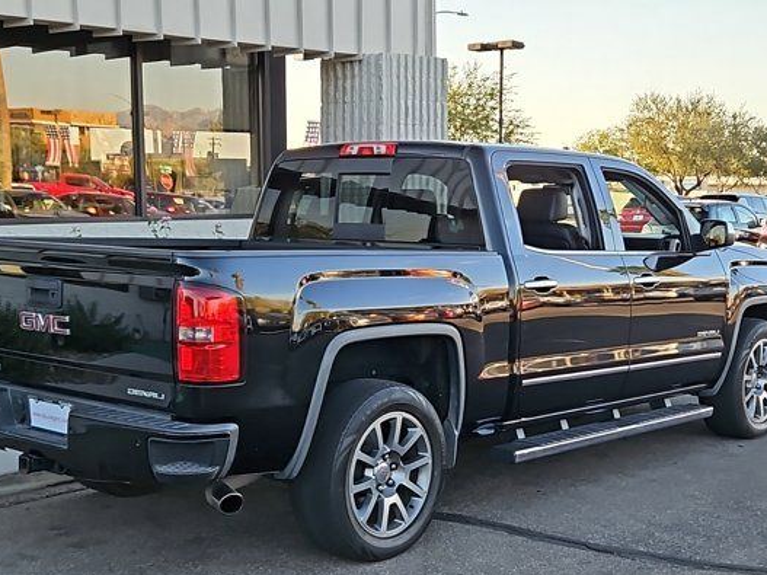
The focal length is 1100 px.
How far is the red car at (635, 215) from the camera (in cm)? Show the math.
Opposite edges: (633, 196), (633, 233)
Physical size ≈ 25.9 cm
Size in pixels = 233 − 196 = 37 px
Distance from the camera = focal length × physical size ÷ size in pixels = 1100 × 25.9 ÷ 37 = 770.0 cm
